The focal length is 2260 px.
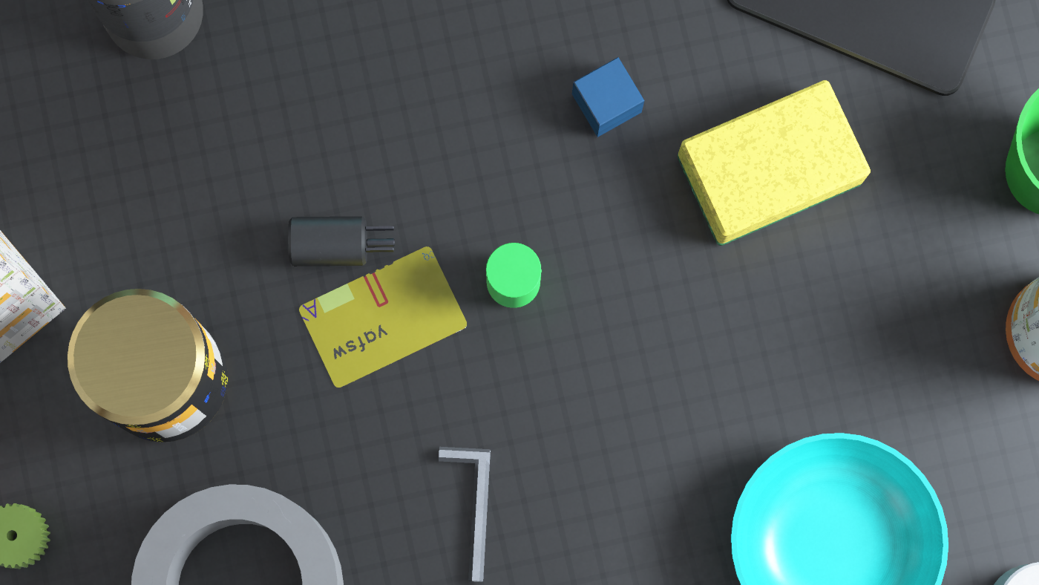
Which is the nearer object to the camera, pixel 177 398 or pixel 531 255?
pixel 177 398

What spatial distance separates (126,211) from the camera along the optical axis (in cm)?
133.9

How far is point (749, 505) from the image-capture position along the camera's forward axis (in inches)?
50.94

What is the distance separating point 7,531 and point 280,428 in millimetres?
166

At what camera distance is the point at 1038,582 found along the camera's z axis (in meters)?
1.277

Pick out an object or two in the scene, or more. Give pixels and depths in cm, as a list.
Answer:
- card [383,317]: 132.9 cm
- gear [26,537]: 129.1 cm

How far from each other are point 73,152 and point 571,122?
0.297 m

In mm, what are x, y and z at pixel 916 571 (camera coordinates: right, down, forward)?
(227, 159, 1294)

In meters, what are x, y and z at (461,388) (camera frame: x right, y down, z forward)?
(-0.034, 0.056, 1.324)

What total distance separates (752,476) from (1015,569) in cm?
16.0

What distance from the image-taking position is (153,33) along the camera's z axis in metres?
1.301

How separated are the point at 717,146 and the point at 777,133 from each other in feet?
0.118

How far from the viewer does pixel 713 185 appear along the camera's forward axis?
1.308m

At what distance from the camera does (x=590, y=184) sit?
1344mm

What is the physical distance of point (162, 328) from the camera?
47.93 inches

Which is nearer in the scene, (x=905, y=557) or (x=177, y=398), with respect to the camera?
(x=177, y=398)

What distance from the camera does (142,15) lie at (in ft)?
4.151
